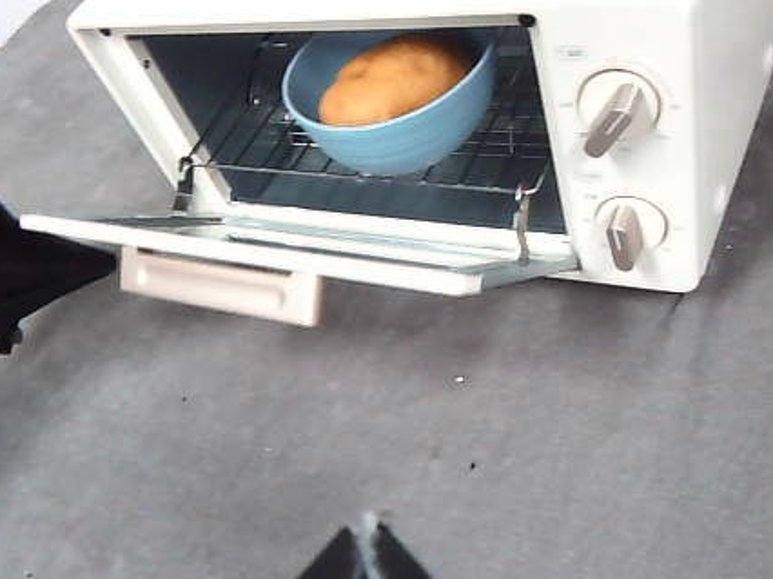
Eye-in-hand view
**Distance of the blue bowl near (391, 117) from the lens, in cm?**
Estimated at 43.4 centimetres.

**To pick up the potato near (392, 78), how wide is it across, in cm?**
It's about 4.2 centimetres across.

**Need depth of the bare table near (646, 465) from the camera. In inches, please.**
About 17.1 inches.

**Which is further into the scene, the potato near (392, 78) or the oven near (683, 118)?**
I think the potato.

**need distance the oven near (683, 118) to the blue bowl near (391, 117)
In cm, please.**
About 14.7 centimetres, straight-line.

